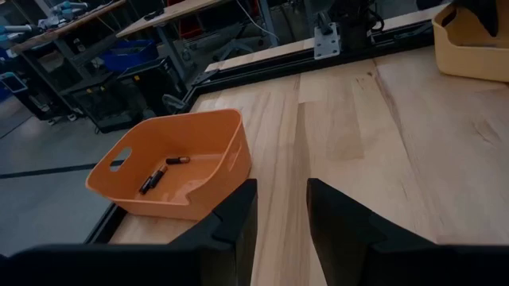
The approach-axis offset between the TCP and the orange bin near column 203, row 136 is 293 mm.
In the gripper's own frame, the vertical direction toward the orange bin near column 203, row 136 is down.
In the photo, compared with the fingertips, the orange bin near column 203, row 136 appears higher.
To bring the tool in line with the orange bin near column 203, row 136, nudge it left.
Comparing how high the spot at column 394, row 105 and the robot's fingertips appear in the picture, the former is higher.
